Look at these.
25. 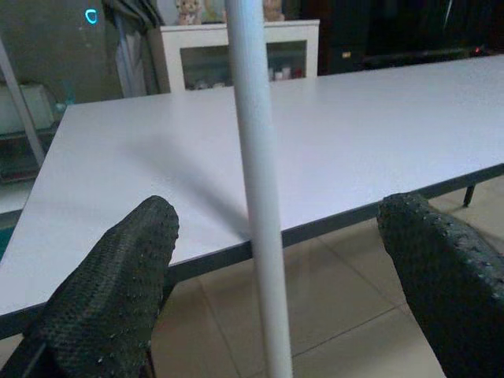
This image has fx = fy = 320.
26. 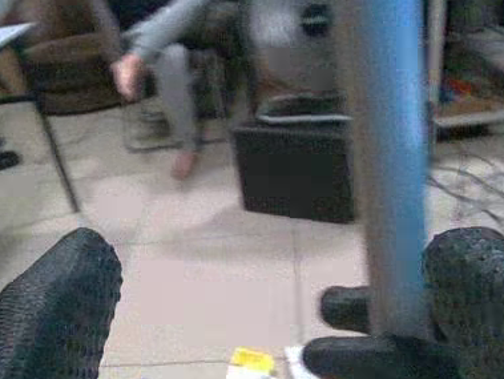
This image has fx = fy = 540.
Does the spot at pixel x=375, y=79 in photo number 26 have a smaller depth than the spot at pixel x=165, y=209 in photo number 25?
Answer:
No.
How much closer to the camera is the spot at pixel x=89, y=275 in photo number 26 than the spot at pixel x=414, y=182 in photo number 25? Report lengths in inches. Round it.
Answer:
9 in.
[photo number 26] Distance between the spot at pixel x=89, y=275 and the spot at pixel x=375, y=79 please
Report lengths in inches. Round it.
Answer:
4 in.
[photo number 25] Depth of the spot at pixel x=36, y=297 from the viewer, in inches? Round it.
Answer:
8 in.
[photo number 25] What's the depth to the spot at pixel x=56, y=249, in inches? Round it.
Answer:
10 in.
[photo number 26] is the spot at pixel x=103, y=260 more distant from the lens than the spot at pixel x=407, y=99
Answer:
No.
